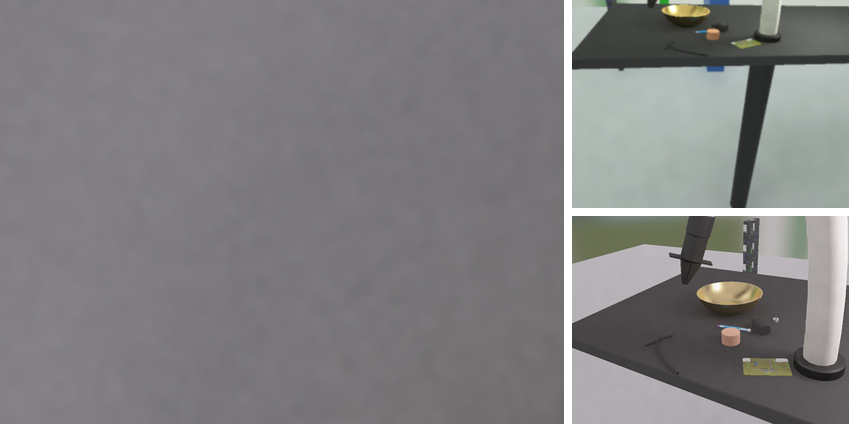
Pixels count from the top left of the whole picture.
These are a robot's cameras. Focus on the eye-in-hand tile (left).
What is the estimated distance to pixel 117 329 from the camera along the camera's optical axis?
7.76 inches

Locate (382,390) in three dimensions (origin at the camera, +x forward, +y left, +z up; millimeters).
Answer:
(178, -22, -39)

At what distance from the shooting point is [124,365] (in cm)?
19.7

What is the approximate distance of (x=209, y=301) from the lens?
18.9cm

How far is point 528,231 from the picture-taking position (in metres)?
0.165

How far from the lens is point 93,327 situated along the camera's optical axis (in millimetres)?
199

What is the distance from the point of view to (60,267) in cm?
20.1

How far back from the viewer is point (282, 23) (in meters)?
0.178

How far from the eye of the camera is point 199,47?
184 mm

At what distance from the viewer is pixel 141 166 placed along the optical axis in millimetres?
191
